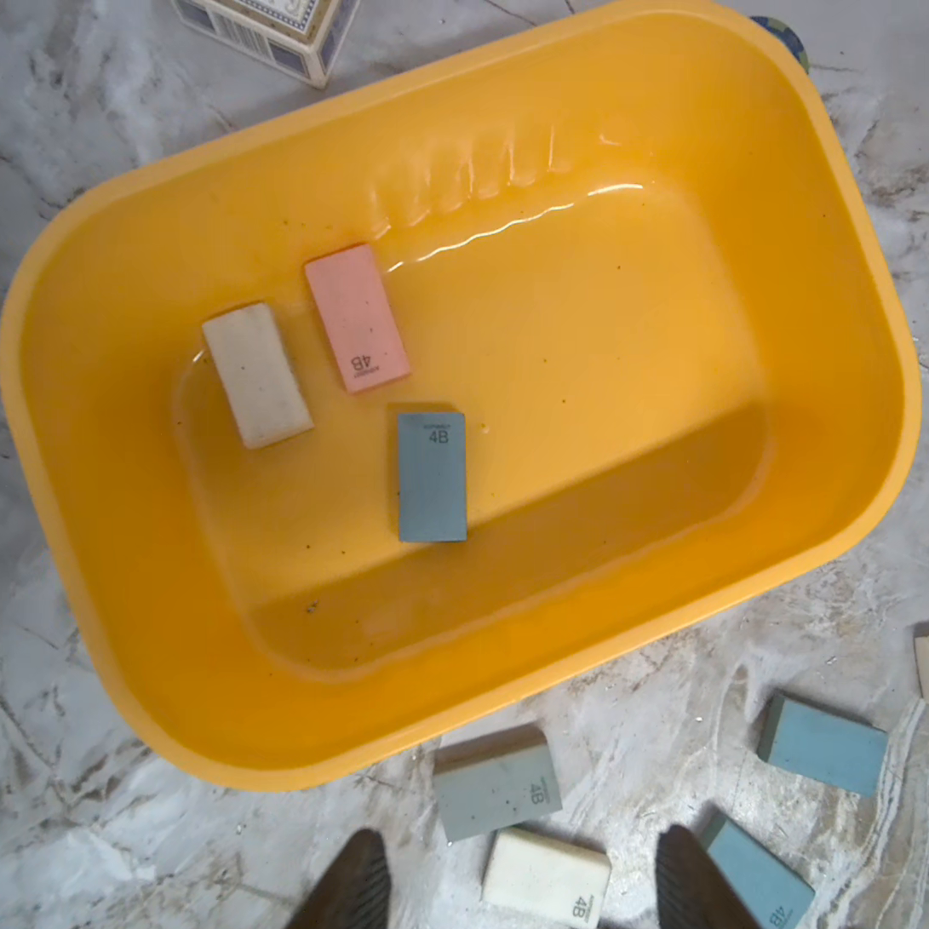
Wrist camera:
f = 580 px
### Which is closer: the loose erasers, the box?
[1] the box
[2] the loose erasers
1

